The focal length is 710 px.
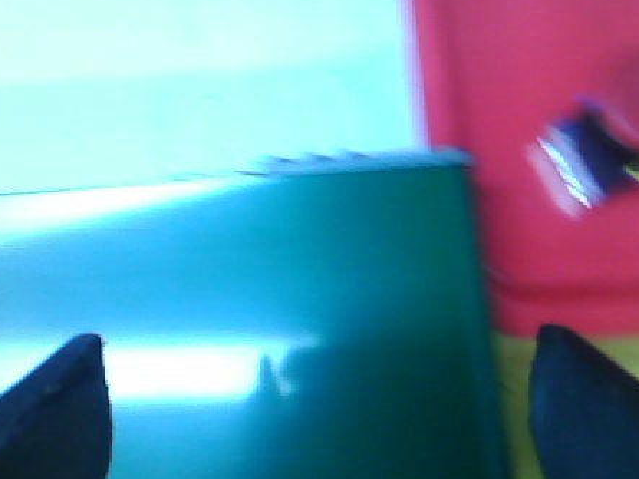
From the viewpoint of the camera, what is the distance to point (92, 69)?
0.342 metres

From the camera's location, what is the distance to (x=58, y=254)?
255 millimetres

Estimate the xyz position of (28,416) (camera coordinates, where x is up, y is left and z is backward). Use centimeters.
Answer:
(-2.1, 3.5, -8.7)

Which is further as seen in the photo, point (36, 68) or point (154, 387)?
point (36, 68)

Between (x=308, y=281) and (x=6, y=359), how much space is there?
108 mm

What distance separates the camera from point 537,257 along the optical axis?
1.045ft

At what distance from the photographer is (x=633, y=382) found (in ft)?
0.315

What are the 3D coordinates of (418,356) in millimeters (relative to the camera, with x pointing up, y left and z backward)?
(-40, -34, -247)

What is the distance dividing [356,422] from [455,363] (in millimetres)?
39

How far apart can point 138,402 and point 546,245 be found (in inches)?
7.34

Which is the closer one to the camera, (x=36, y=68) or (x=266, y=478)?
(x=266, y=478)

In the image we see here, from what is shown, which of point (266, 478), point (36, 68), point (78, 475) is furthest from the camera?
point (36, 68)

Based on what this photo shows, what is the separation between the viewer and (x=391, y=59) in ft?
1.109

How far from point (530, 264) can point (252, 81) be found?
0.511ft

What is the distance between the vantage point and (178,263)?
10.01 inches

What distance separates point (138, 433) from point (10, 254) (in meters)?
0.078

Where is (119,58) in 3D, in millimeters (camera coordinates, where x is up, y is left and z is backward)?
(89, 98, -342)

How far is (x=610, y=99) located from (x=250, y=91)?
16.3 cm

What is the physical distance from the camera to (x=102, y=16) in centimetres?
34.6

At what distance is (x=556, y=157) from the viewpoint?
1.048 ft

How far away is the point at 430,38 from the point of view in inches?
12.02

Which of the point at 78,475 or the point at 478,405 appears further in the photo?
the point at 478,405

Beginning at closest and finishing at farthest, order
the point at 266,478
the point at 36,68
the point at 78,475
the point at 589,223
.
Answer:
the point at 78,475 → the point at 266,478 → the point at 589,223 → the point at 36,68
